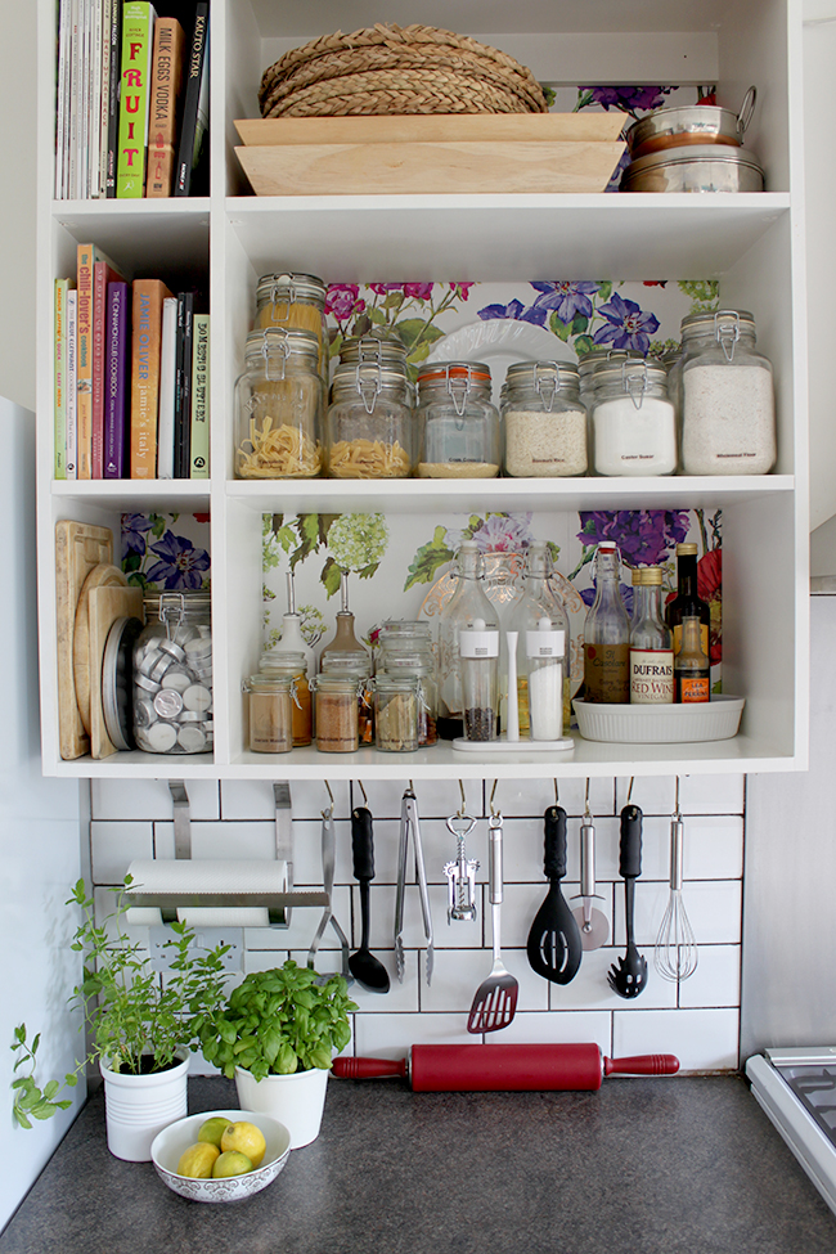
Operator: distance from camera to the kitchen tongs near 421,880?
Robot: Relative to the camera, the kitchen tongs near 421,880 sits at a depth of 154.9 centimetres.
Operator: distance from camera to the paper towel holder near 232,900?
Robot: Relative to the camera, the paper towel holder near 232,900 sits at a depth of 154.9 centimetres.
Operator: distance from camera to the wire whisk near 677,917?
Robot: Relative to the camera, the wire whisk near 677,917 sits at a depth of 159.7 centimetres.
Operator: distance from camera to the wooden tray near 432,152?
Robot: Relative to the camera, the wooden tray near 432,152 sits at a depth of 131.5 centimetres.
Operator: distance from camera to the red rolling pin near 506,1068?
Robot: Relative to the camera, the red rolling pin near 506,1068 sits at a depth of 153.7 centimetres.
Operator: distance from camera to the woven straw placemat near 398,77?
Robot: Relative to the camera, the woven straw placemat near 398,77 sits at a depth of 130.9 centimetres.
